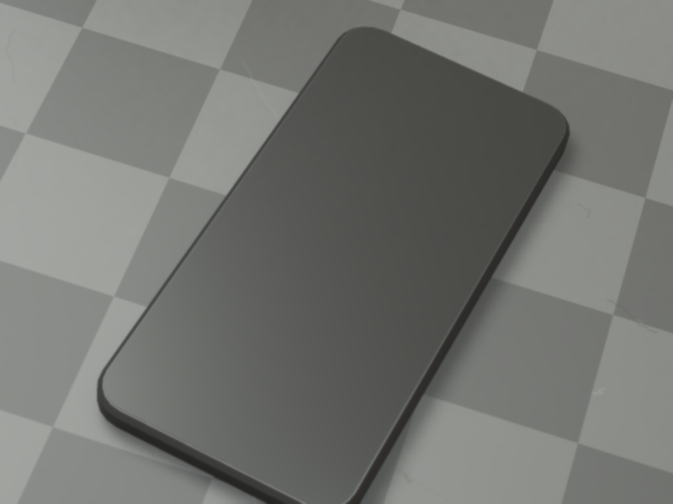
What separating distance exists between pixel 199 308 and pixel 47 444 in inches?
2.20

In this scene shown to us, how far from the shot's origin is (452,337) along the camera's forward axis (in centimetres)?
53.9

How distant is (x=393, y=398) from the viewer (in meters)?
0.52

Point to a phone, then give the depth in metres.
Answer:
(335,273), 0.546 metres

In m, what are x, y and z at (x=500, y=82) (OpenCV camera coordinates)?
(0.050, -0.051, 0.593)

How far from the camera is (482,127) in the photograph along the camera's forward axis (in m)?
0.58

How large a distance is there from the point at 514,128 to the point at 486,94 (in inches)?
0.59

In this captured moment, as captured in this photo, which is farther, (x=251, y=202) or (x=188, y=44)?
(x=188, y=44)

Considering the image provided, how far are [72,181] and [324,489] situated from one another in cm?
12.5

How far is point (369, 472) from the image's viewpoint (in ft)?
1.68

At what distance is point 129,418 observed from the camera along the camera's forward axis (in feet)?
1.69

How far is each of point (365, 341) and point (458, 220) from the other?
2.00 inches

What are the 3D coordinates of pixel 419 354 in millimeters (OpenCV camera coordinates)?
(23, 28, 533)

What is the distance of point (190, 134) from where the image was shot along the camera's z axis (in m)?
0.58

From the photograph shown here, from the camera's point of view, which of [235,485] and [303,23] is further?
[303,23]

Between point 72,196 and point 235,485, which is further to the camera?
point 72,196

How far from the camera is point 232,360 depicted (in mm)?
526

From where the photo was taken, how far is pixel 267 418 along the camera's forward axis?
51.7 centimetres
